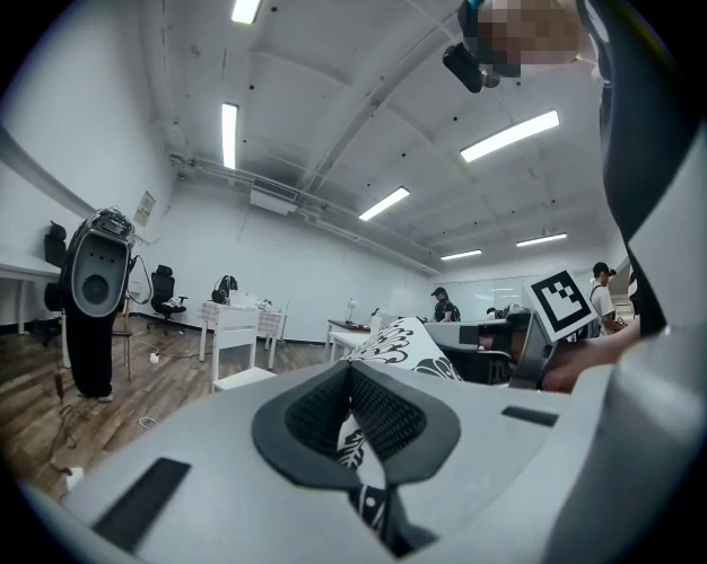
- Would you say the point at [238, 301] or the point at [448, 186] is farther from the camera?
- The point at [448, 186].
- what depth is the point at [340, 146] at
Use centimeters. A rough figure will do.
- About 243 cm.
- please estimate depth for the point at [234, 151]
Use centimeters. A rough figure will do.
- About 176 cm.
- I'd like to know which is nearer the camera: the point at [215, 153] or the point at [258, 235].
- The point at [215, 153].
- Estimate the camera's range to the point at [230, 177]. Use centimeters. A rough figure will do.
- About 262 cm.
- How far off is the point at [448, 186] from the point at [340, 146] in centimeters? A rough figure will do.
- About 244 cm.
